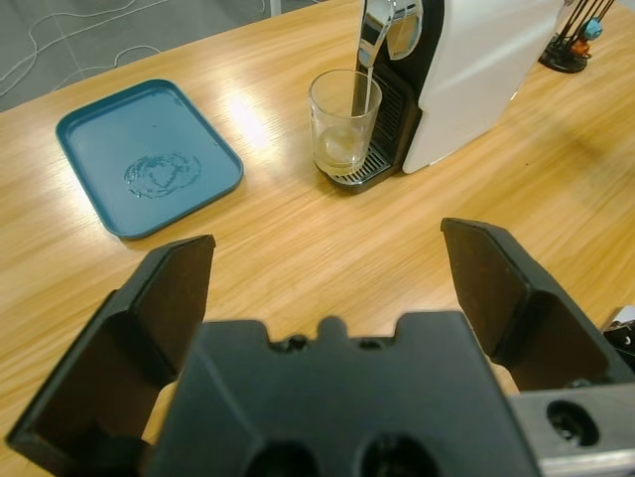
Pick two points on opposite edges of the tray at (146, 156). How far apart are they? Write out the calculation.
True size ≈ 17.2 cm
Edges: (83, 187), (206, 122)
Apparent size = √((206 - 83)² + (187 - 122)²) = 139 px
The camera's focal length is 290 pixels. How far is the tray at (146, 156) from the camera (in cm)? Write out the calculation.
Depth = focal length × true size / apparent size = 290 × 17.2 / 139 = 35.9 cm
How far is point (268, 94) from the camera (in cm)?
44.6
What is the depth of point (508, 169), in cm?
40.5
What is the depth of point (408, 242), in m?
0.347
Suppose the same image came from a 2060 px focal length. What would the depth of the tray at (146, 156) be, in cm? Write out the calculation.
Depth = focal length × true size / apparent size = 2060 × 17.2 / 139 = 254.9 cm
